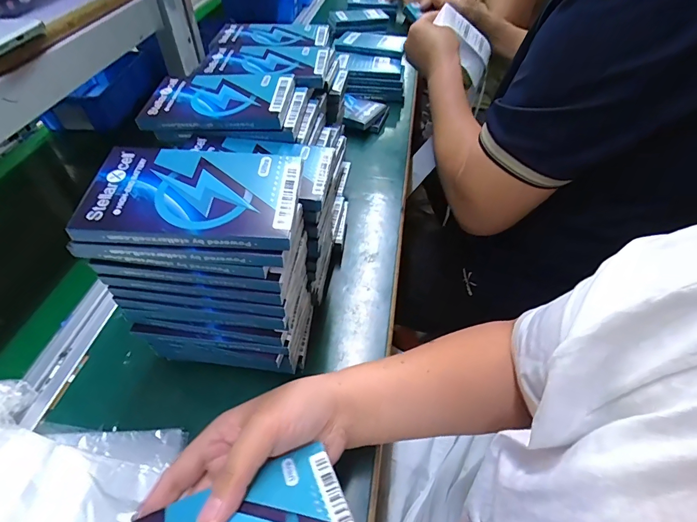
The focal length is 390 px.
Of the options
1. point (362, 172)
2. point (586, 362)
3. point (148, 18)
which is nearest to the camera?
point (586, 362)

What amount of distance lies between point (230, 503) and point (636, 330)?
0.769 feet

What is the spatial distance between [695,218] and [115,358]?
2.280 feet

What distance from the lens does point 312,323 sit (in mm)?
409

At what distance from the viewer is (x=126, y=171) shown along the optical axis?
0.860ft

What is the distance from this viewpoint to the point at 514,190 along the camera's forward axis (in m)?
0.442

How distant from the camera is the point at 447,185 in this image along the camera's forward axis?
0.497m

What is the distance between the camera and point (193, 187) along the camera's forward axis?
0.839 feet

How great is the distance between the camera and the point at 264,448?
24.1cm

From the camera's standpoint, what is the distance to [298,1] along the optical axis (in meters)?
1.032

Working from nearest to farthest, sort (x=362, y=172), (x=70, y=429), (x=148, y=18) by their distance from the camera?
(x=70, y=429) < (x=148, y=18) < (x=362, y=172)

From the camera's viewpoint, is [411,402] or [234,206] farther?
[411,402]

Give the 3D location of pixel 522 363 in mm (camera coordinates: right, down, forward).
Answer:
(123, 73, 279)

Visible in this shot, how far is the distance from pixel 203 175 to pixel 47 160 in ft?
2.144

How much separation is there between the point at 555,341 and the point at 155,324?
0.973ft

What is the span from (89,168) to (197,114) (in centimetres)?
48.6

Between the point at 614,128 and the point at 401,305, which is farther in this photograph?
the point at 401,305

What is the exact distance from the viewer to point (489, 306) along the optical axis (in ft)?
2.084

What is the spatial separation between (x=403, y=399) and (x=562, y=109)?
1.003 ft

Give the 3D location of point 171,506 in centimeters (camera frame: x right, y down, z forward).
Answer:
(-10.7, 14.9, 23.9)

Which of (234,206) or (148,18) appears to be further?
(148,18)

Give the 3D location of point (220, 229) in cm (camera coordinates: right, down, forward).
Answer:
(-7.7, -1.9, 23.8)

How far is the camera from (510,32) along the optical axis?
671 mm
